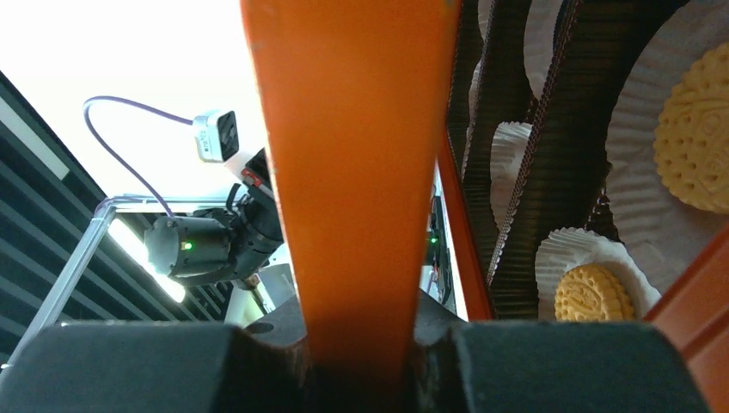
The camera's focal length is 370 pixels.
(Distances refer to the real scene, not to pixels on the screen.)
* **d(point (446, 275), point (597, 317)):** 0.422 m.
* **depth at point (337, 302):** 0.064 m.
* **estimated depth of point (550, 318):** 0.242 m.
